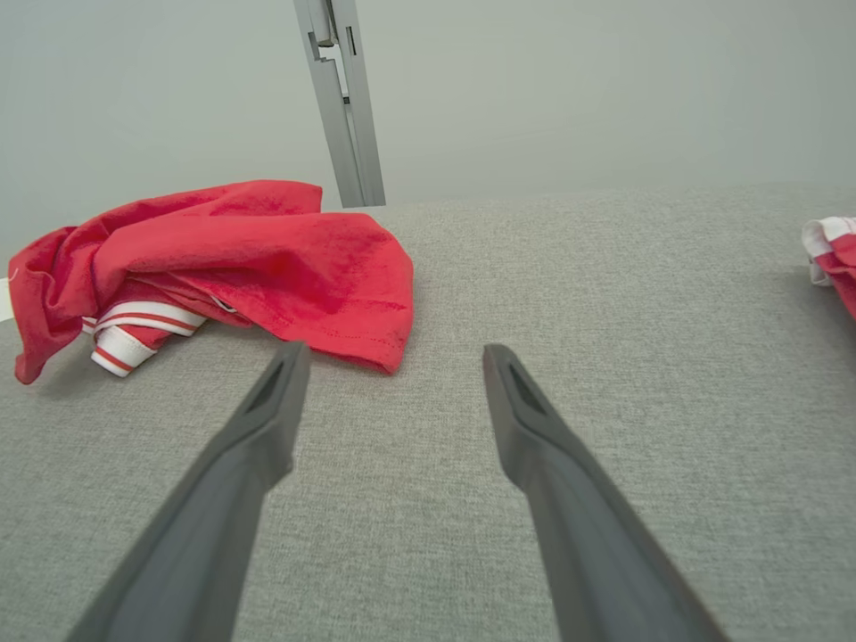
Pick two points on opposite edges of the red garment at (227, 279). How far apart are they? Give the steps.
Real size ~ 22.1 cm
Edge pixels: (10, 285), (412, 274)
Apparent size = sqrt((412 - 10)**2 + (285 - 274)**2) = 402 px
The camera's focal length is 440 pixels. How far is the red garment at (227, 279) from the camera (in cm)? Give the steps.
Distance from the camera = focal length * real size / apparent size = 440 * 22.1 / 402 = 24.2 cm
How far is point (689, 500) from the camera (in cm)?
15.9
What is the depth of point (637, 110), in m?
0.606
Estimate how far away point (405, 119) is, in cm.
66.6
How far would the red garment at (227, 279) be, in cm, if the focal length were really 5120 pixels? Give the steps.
Distance from the camera = focal length * real size / apparent size = 5120 * 22.1 / 402 = 281.5 cm
